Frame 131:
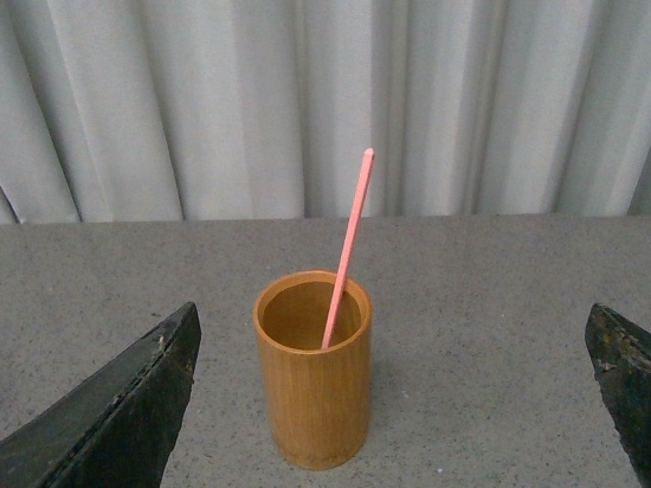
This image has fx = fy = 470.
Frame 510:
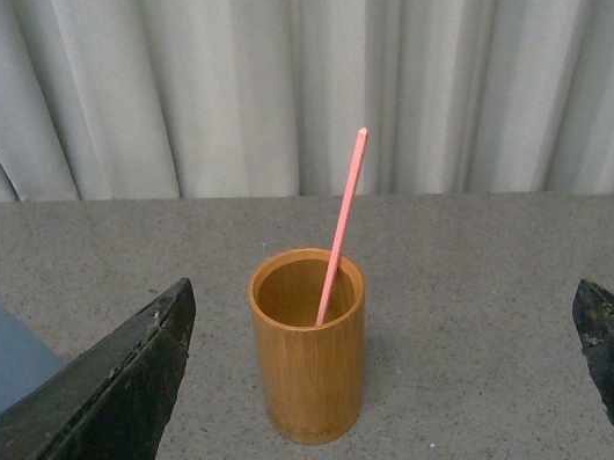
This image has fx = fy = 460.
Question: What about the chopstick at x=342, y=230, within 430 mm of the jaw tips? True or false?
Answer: True

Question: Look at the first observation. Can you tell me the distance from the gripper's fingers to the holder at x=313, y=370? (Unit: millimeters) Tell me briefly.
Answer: 209 mm from the fingertips.

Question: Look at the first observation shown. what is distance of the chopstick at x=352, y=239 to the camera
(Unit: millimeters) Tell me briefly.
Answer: 339 mm or so.

